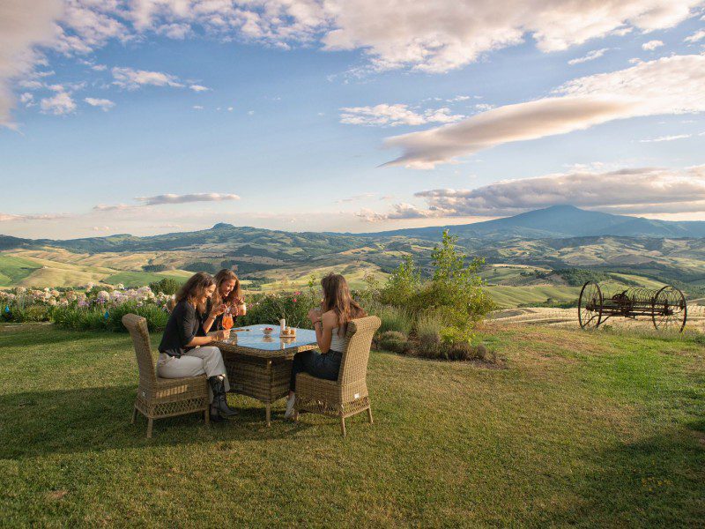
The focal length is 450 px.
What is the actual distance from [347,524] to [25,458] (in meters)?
3.27

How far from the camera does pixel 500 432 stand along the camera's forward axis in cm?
532

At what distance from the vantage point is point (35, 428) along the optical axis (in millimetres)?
5105

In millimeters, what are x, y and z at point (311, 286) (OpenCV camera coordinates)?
(-1204, 634, 13219)

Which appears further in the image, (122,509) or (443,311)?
(443,311)

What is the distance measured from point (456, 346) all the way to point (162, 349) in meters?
6.12

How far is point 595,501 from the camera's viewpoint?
12.6 ft

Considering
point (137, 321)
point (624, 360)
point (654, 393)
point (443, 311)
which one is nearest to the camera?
point (137, 321)

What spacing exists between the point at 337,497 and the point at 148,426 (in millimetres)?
2351

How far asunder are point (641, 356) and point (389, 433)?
7.52 meters

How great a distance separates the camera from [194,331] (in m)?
5.32

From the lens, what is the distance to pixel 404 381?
24.4 feet

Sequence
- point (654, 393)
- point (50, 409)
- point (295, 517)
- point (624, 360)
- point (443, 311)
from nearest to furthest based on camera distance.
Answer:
point (295, 517) → point (50, 409) → point (654, 393) → point (624, 360) → point (443, 311)

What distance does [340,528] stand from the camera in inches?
133

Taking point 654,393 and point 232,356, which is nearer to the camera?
point 232,356

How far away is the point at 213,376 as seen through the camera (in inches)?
213

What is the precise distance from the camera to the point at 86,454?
14.6ft

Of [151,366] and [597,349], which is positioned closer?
[151,366]

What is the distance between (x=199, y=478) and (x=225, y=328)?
91.1 inches

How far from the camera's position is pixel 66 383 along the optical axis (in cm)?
688

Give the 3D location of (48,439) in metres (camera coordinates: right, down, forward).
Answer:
(-3.25, 1.87, 4.80)

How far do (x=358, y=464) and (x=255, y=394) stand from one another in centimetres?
169

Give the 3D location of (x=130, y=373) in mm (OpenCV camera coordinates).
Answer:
(-3690, 1812, 7492)
